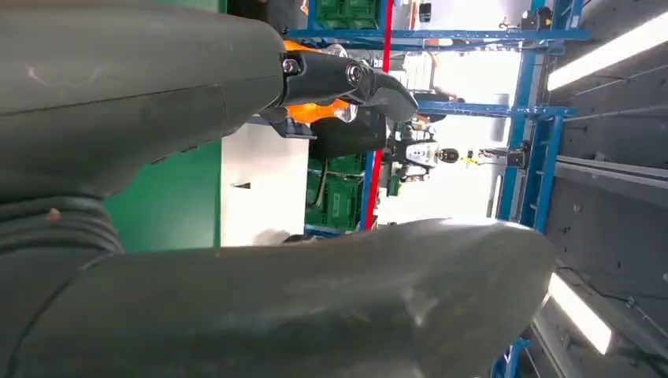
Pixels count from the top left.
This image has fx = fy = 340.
Q1. Tell me the distance between the camera and the spot at pixel <324, 23>. Report lengths in metres.
A1. About 2.63 m

